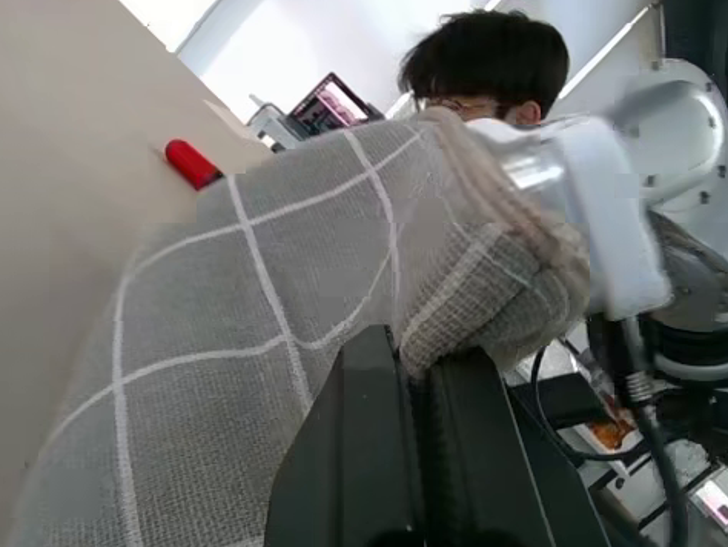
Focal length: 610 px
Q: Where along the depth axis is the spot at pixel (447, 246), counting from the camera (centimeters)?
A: 7.5 centimeters
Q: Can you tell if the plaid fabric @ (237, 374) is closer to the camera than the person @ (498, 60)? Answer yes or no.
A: yes
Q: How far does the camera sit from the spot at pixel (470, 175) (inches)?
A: 3.2 inches
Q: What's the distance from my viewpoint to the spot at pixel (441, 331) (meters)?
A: 0.078 meters
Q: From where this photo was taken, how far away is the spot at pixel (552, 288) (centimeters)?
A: 8.0 centimeters
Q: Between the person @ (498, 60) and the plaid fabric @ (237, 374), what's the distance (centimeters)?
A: 85.5 centimeters
